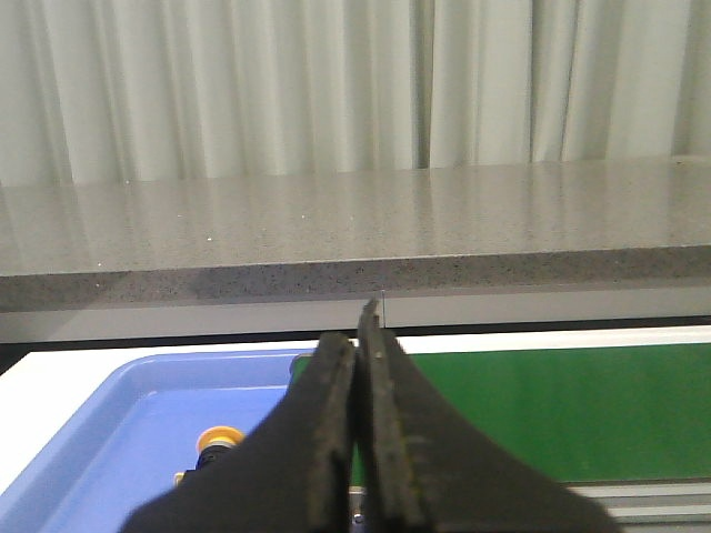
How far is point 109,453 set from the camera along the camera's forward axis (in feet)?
1.464

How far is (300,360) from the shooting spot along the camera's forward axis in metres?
0.439

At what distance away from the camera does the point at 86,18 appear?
45.02 inches

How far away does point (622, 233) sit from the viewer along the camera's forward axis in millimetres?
639

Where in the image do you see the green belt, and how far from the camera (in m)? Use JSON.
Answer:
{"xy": [556, 405], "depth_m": 0.362}

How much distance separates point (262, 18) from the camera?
1141 millimetres

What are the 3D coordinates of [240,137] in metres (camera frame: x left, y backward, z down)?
(0.261, -1.230, -0.236)

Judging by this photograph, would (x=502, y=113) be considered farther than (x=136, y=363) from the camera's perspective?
Yes

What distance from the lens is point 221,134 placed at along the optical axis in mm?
1217

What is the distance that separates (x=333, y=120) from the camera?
3.922ft

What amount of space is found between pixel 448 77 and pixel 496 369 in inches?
34.70

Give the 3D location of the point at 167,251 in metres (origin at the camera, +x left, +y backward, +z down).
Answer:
(0.235, -0.678, 0.012)

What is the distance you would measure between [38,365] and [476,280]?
48.9cm

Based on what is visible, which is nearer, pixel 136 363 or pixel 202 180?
pixel 136 363

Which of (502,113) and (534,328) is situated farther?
(502,113)

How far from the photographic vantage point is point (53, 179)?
124.9cm

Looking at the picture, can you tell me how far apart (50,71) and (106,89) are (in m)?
0.118

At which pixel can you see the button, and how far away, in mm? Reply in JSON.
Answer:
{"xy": [219, 439], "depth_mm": 401}

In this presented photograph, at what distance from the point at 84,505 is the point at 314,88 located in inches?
37.82

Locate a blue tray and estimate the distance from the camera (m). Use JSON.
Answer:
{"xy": [123, 412], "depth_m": 0.493}
